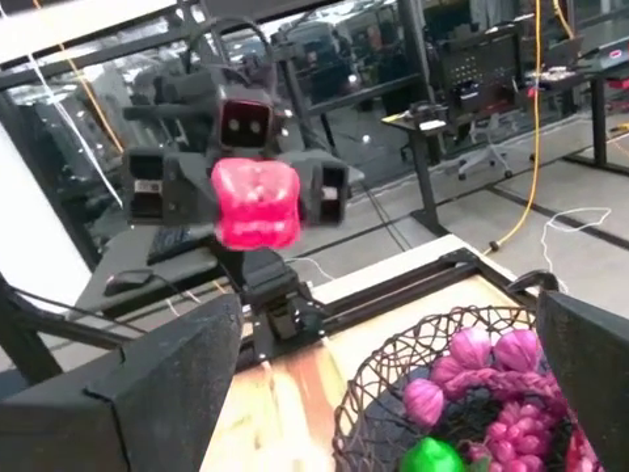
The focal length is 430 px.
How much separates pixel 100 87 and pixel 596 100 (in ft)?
11.94

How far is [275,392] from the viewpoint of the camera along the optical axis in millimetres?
665

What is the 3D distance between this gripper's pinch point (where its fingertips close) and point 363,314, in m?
0.66

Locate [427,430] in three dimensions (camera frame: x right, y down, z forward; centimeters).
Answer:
(13.7, 23.5, 50.1)

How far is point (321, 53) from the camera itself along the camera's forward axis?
138.31 inches

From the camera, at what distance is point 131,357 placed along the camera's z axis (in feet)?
0.24

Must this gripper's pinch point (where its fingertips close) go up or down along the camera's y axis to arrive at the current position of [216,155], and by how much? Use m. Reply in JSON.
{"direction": "up", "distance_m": 0.083}

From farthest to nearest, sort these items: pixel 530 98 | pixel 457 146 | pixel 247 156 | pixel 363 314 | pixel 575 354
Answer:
pixel 457 146 > pixel 530 98 > pixel 363 314 > pixel 247 156 > pixel 575 354

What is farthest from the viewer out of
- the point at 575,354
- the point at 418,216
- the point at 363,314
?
the point at 418,216

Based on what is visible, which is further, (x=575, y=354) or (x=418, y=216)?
(x=418, y=216)

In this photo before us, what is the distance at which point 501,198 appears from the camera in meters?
3.03

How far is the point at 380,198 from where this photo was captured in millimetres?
3754

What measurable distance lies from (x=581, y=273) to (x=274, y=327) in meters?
1.89

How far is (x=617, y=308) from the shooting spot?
5.635ft

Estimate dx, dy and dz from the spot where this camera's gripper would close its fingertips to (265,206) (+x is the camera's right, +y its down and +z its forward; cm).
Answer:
(-5.3, -3.8, 17.9)

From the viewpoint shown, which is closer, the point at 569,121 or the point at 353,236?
the point at 353,236

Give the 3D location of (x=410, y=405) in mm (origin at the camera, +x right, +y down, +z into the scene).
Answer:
(108, 190, 466)

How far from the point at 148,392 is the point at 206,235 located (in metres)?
1.07

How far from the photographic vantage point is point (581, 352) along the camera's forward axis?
8.3cm

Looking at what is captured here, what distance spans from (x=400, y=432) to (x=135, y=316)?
2.532ft

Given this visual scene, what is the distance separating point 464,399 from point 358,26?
11.644 feet

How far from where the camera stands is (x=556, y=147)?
11.766ft

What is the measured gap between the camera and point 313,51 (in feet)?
11.50

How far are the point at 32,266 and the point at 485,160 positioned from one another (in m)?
3.58

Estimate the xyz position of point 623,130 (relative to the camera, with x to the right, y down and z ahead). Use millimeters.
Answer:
(2662, -913, 3401)

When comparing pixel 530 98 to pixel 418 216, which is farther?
pixel 418 216

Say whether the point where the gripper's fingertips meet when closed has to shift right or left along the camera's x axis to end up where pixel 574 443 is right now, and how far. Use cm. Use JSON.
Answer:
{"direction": "right", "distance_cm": 22.5}
